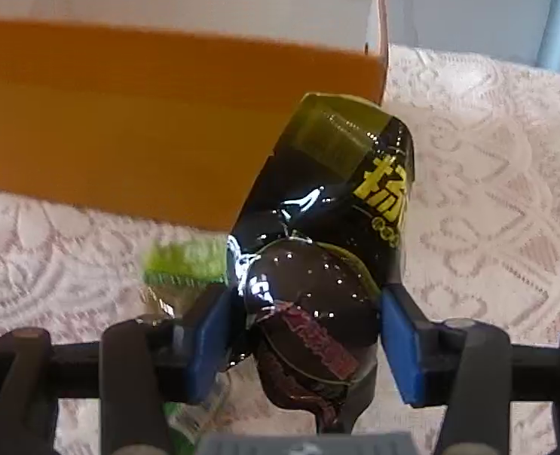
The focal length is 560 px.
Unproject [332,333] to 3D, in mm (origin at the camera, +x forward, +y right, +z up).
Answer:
(137, 13, -26)

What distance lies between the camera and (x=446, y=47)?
5.524ft

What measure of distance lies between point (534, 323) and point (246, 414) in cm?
16.3

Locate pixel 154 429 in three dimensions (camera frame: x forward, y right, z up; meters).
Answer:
(0.068, -0.016, -0.026)

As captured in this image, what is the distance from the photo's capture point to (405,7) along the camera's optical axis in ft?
5.329

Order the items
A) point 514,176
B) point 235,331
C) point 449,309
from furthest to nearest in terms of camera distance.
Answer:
point 514,176 → point 449,309 → point 235,331

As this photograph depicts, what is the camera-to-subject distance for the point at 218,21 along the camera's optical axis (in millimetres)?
455

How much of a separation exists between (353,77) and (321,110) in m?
0.119

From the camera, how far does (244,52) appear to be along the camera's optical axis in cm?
25.4

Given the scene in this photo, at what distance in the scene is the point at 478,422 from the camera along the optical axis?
0.068 m

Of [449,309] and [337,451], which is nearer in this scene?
[337,451]

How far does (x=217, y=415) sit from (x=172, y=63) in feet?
0.535

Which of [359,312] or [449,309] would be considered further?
[449,309]

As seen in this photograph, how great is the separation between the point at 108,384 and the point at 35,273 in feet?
0.764

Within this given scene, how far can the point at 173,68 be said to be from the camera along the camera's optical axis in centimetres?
26.3

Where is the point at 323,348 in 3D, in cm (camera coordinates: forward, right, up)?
(13.6, 1.0, -3.0)

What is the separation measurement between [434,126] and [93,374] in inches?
15.82

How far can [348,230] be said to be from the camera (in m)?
0.148

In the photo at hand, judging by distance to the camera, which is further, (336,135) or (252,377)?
(252,377)

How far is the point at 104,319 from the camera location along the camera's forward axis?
0.881 feet

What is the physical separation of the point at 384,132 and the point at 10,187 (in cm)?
27.3

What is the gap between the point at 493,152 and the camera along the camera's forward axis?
0.421m

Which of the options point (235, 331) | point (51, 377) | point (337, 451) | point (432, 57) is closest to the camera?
point (337, 451)
